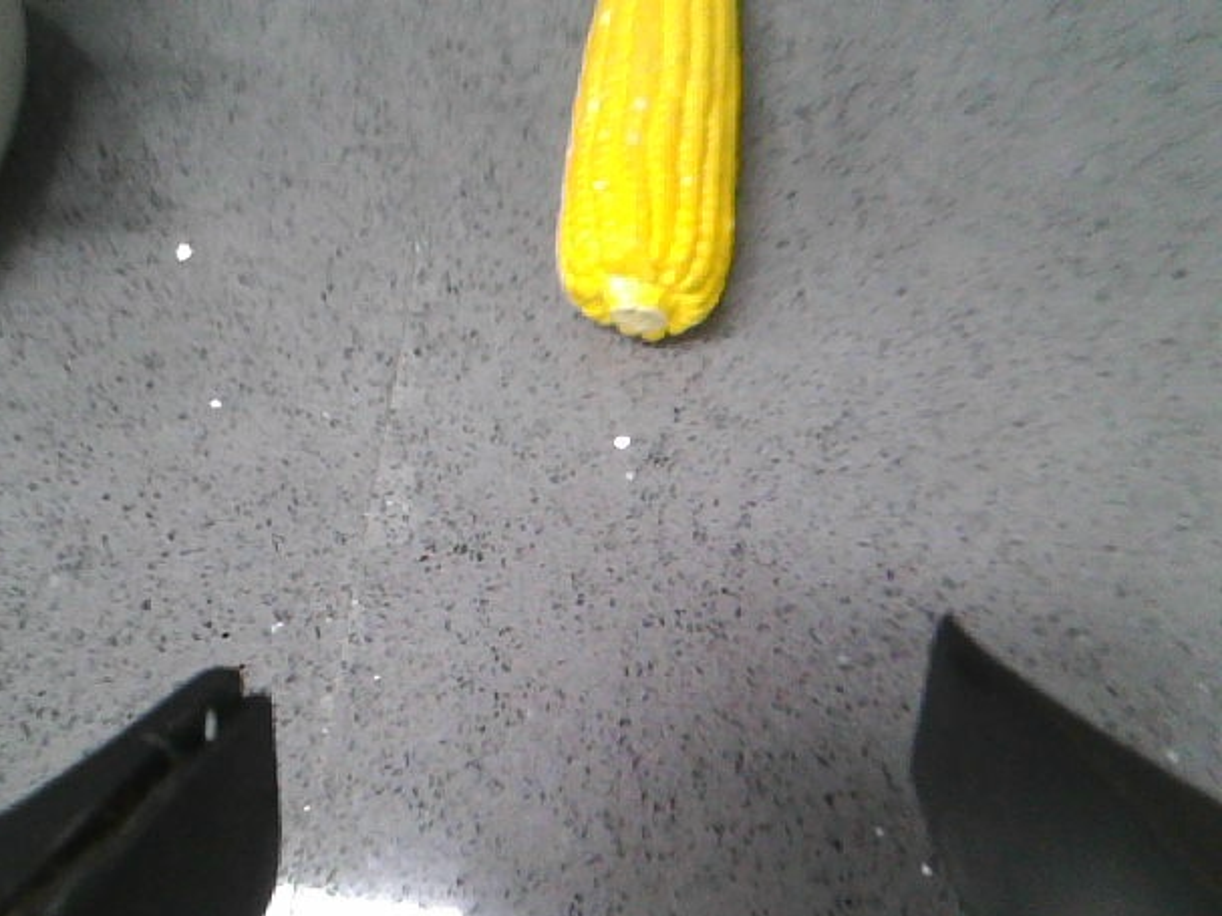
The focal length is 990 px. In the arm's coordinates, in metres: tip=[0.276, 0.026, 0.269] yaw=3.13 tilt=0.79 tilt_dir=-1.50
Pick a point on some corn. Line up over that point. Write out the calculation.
Corn: at (651, 162)
Spot straight below the gripper: (651, 832)
Gap right in the image ≈ 0.011 m
Gap up in the image ≈ 0.172 m
Image right, in the arm's axes = (cos(yaw), sin(yaw)) = (cos(3.13), sin(3.13)) = (-1.000, 0.012)
Image up, in the arm's axes = (-sin(yaw), cos(yaw)) = (-0.012, -1.000)
Move = gap right × image right + gap up × image up = 0.011 × (-1.000, 0.012) + 0.172 × (-0.012, -1.000) = (-0.013, -0.172) m
Target = tip + move = (0.276, 0.026) + (-0.013, -0.172) = (0.263, -0.146) m
Distance to move = √((-0.013)² + (-0.172)²) = 0.172 m
Lined up before moving (within 0.02 m)? 0.172 ≥ 0.02, so no
